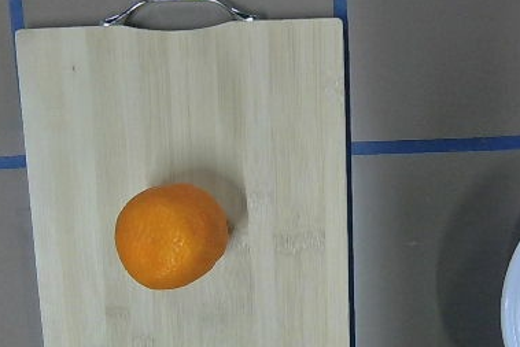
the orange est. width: 7.7 centimetres
